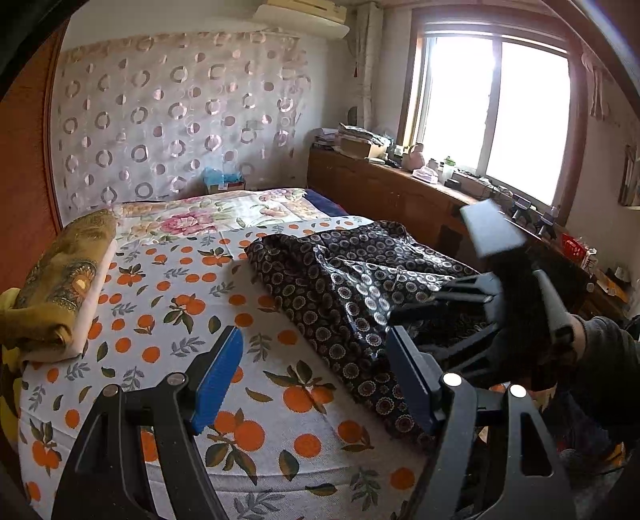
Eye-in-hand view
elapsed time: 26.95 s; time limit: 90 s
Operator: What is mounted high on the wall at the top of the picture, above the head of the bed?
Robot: An air conditioner
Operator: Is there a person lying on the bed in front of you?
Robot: No
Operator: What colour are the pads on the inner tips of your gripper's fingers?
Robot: Blue
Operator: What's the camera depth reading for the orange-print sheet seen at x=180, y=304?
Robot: 0.265 meters.
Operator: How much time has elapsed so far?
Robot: 26.95 s
